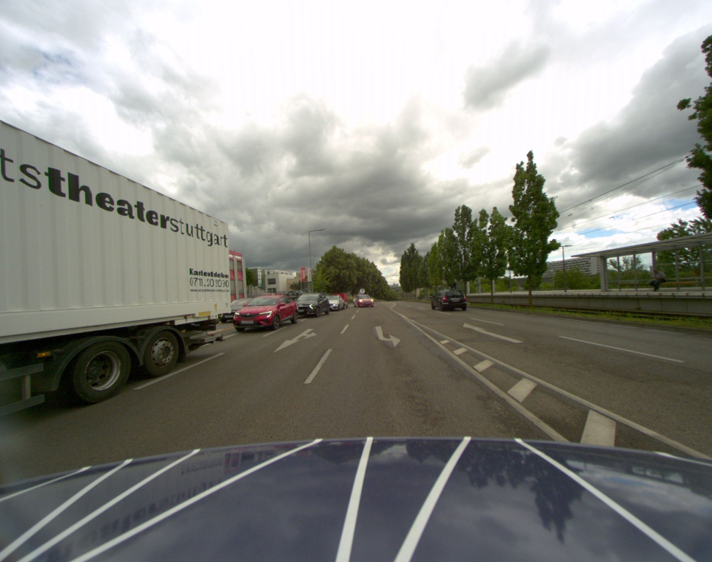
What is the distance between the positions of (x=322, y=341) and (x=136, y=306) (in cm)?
567

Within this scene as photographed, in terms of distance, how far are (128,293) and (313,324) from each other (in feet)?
35.2

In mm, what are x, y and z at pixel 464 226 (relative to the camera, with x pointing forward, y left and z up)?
(27820, -10707, 5234)

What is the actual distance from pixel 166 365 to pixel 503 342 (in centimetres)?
867

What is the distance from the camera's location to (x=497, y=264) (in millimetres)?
21461

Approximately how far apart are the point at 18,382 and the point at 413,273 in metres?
49.0

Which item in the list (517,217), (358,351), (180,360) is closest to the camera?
(180,360)

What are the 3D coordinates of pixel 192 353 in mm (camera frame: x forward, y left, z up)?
(7410, 4071, -1840)

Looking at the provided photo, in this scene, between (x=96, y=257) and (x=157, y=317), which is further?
(x=157, y=317)

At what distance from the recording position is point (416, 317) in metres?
17.4

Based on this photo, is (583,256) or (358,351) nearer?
(358,351)

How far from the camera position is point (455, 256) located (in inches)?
1160

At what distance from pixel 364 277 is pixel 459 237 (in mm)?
42544

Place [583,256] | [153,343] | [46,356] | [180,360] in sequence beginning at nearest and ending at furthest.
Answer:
[46,356] → [153,343] → [180,360] → [583,256]

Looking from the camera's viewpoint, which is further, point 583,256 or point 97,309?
point 583,256

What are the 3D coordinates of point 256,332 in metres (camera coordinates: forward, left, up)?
(13.14, 4.38, -2.35)

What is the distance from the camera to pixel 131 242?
5355mm

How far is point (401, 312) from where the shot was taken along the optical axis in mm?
22613

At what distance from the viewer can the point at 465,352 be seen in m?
7.48

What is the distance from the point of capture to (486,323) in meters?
13.3

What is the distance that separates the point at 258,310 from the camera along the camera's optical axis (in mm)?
12636

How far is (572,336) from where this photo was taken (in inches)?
347

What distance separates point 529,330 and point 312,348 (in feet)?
26.6
